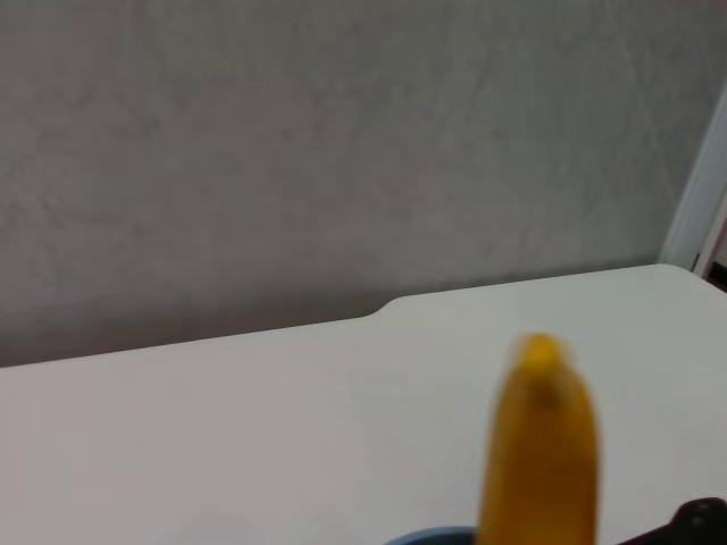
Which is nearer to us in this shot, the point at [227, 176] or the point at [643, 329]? the point at [227, 176]
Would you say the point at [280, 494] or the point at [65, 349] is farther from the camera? The point at [65, 349], it's more distant.
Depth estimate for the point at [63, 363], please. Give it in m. Roughly 0.499 m from the viewpoint.
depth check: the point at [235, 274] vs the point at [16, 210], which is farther The point at [235, 274] is further away.
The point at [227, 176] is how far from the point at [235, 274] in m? It's about 0.088 m.
